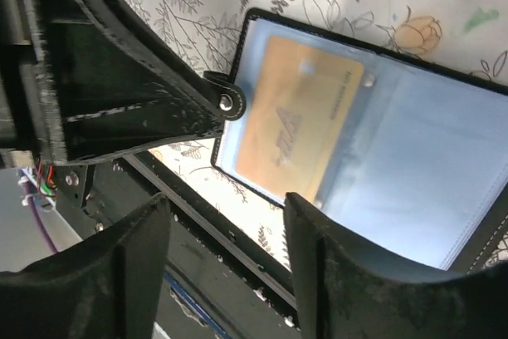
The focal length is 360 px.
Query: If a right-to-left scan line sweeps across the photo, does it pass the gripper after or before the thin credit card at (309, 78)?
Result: after
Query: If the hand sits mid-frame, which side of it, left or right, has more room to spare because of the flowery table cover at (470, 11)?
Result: left
